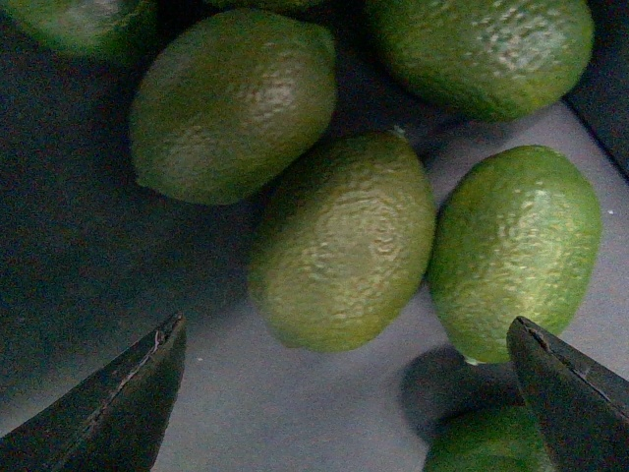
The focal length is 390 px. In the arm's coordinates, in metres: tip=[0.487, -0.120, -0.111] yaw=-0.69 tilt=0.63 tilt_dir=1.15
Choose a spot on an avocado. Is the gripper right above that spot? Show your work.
Avocado: at (343, 241)
Spot straight below the gripper: (356, 314)
Gap right in the image ≈ -0.004 m
Gap up in the image ≈ 0.025 m
Image right, in the arm's axes = (cos(yaw), sin(yaw)) = (cos(-0.69), sin(-0.69)) = (0.771, -0.637)
Image up, in the arm's axes = (-sin(yaw), cos(yaw)) = (0.637, 0.771)
Move = gap right × image right + gap up × image up = -0.004 × (0.771, -0.637) + 0.025 × (0.637, 0.771) = (0.013, 0.022) m
Goal = tip + move = (0.487, -0.120) + (0.013, 0.022) = (0.500, -0.098) m
Length of the move = √(0.013² + 0.022²) = 0.026 m
Lined up (within 0.02 m)? 0.026 ≥ 0.02, so no
